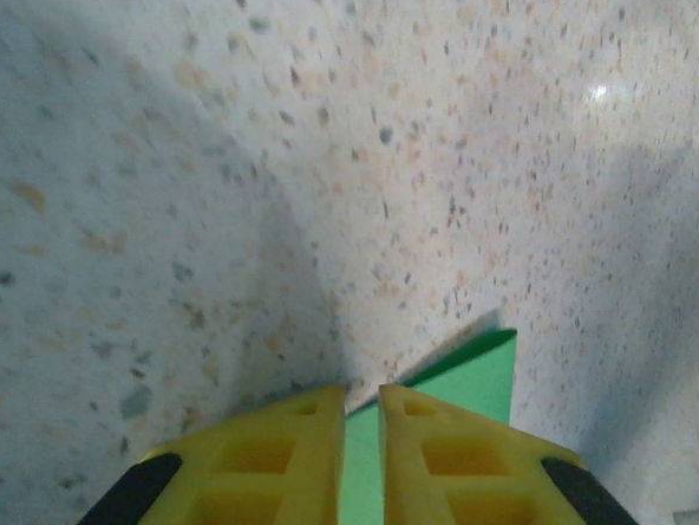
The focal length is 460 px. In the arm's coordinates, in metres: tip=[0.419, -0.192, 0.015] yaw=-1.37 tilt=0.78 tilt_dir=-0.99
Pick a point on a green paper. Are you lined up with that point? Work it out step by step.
Green paper: at (472, 377)
Spot straight below the gripper: (344, 400)
Offset right in the image ≈ 0.043 m
Offset up in the image ≈ -0.009 m (measured parallel to the ground, though from here the point appears above the landing spot)
Image right, in the arm's axes = (cos(yaw), sin(yaw)) = (cos(-1.37), sin(-1.37)) = (0.199, -0.980)
Image up, in the arm's axes = (-sin(yaw), cos(yaw)) = (0.980, 0.199)
Move = offset right * image right + offset up * image up = 0.043 * (0.199, -0.980) + (-0.009) * (0.980, 0.199) = (0.000, -0.044) m
Target = tip + move = (0.419, -0.192) + (0.000, -0.044) = (0.419, -0.236) m
Length of the move = sqrt(0.000^2 + (-0.044)^2) = 0.044 m
Lined up (within 0.02 m)? 0.044 >= 0.02, so no
